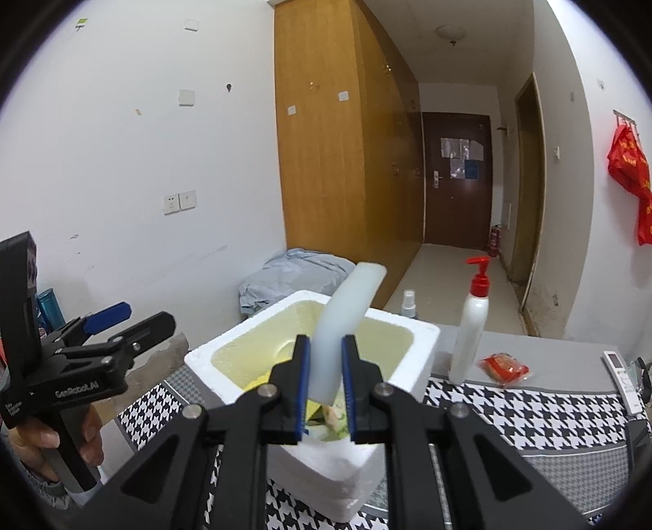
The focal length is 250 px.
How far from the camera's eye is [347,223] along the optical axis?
1.455 m

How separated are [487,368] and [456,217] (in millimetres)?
3541

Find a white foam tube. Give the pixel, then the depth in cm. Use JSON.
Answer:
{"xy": [346, 318], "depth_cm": 13.2}

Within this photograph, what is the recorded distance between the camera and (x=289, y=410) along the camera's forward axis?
0.235 ft

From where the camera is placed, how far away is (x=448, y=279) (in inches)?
95.70

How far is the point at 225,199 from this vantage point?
1.212m

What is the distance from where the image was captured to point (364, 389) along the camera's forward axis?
0.082m

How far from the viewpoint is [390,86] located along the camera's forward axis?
1.558 m

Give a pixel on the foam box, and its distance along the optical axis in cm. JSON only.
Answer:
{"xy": [387, 346], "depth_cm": 24.5}

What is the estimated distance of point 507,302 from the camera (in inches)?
73.71

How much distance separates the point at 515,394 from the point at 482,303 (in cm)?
17.6

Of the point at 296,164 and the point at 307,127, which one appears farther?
the point at 296,164

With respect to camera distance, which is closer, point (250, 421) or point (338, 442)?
point (250, 421)

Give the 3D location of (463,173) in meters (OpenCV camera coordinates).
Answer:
(1.988, -1.498, 2.994)

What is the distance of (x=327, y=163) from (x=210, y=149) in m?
0.672

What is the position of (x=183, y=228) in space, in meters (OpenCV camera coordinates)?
(-0.671, -0.229, 1.017)

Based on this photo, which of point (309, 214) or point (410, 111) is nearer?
point (309, 214)

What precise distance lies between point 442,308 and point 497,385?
1.763m

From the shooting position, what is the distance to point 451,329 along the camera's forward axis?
46.6 centimetres
